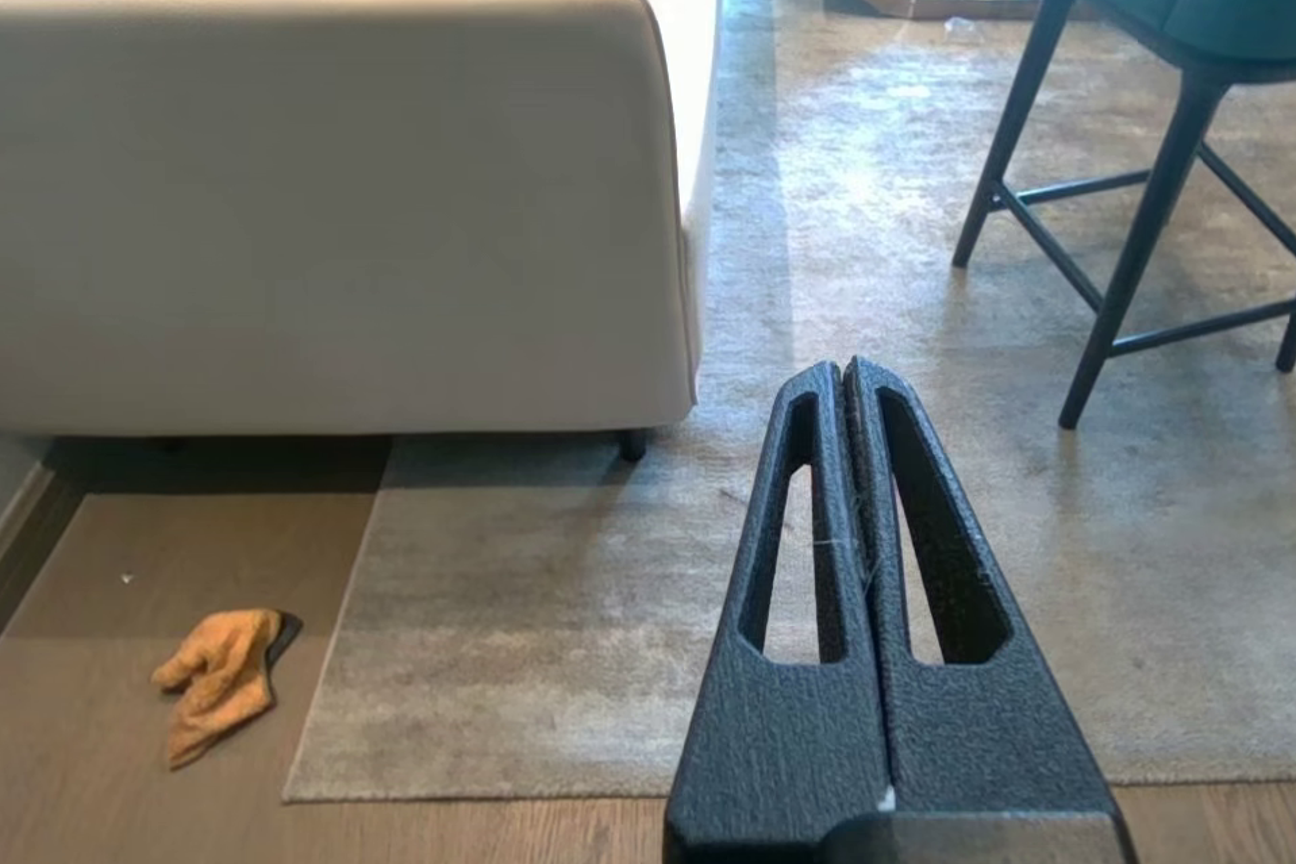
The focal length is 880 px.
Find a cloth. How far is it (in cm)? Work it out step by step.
Pixel: (218, 680)
Endpoints: (191, 628), (252, 719)
Apparent size = √((252 - 191)² + (719 - 628)²) = 110 px
Actual size ≈ 12.7 cm
Distance from the camera = focal length · actual size / apparent size = 880 · 12.7 / 110 = 101.6 cm
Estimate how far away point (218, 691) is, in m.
0.970
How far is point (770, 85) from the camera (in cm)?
177.3
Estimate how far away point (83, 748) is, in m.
0.965
